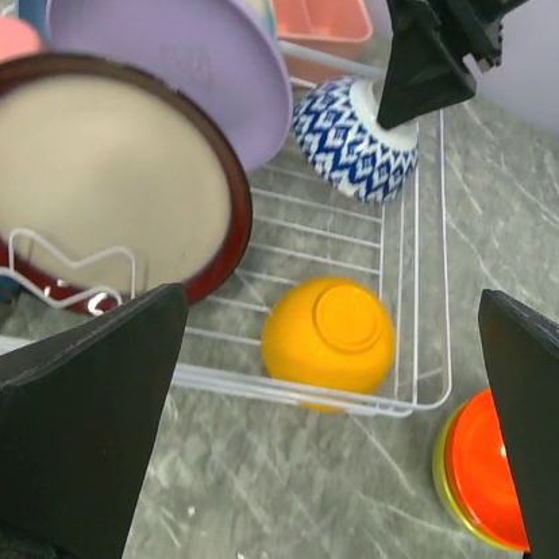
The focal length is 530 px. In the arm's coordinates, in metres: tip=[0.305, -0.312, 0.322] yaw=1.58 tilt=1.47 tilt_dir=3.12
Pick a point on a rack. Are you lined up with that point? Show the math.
Rack: at (313, 231)
Where the gripper would land if lowered vertically: (230, 475)
Gap right in the picture ≈ 0.051 m
Gap up in the picture ≈ 0.225 m
Picture right, in the arm's axes = (cos(yaw), sin(yaw)) = (cos(1.58), sin(1.58)) = (-0.009, 1.000)
Picture up, in the arm's axes = (-sin(yaw), cos(yaw)) = (-1.000, -0.009)
Move = gap right * picture right + gap up * picture up = 0.051 * (-0.009, 1.000) + 0.225 * (-1.000, -0.009) = (-0.225, 0.049) m
Goal = tip + move = (0.305, -0.312) + (-0.225, 0.049) = (0.080, -0.263) m
Length of the move = sqrt((-0.225)^2 + 0.049^2) = 0.230 m
Lined up (within 0.02 m)? 0.230 >= 0.02, so no
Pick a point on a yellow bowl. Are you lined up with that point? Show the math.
Yellow bowl: at (328, 336)
Where the gripper would land if lowered vertically: (230, 475)
Gap right in the picture ≈ 0.053 m
Gap up in the picture ≈ 0.086 m
Picture right, in the arm's axes = (cos(yaw), sin(yaw)) = (cos(1.58), sin(1.58)) = (-0.009, 1.000)
Picture up, in the arm's axes = (-sin(yaw), cos(yaw)) = (-1.000, -0.009)
Move = gap right * picture right + gap up * picture up = 0.053 * (-0.009, 1.000) + 0.086 * (-1.000, -0.009) = (-0.086, 0.052) m
Goal = tip + move = (0.305, -0.312) + (-0.086, 0.052) = (0.219, -0.260) m
Length of the move = sqrt((-0.086)^2 + 0.052^2) = 0.100 m
Lined up (within 0.02 m)? 0.100 >= 0.02, so no
